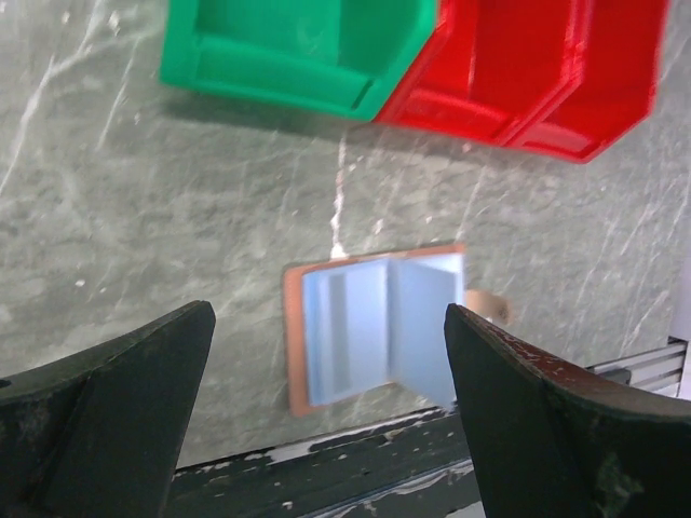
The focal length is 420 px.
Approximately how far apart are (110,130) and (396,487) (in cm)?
33.7

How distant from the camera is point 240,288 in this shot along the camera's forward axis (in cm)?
26.0

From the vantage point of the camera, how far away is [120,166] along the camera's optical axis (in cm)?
21.5

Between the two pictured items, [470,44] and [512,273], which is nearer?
[470,44]

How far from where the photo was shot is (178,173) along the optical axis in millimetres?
230

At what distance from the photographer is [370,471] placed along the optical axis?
34.3 cm

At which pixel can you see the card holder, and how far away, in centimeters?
(356, 345), 30.1 centimeters

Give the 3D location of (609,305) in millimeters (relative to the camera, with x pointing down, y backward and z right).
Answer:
(54, -513, 325)

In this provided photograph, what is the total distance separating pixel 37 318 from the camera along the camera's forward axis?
0.678 ft

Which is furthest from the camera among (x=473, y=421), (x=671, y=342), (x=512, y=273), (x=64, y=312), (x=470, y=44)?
(x=671, y=342)

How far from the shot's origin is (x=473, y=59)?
0.325 metres

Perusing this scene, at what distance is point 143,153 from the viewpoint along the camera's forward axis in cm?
22.0

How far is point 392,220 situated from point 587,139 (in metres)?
0.192

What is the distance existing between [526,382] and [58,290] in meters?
0.218

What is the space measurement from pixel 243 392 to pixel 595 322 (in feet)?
1.417

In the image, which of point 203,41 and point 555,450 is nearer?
point 555,450

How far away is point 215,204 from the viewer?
0.799 feet

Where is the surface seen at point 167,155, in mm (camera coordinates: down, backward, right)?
(-57, -226, -95)
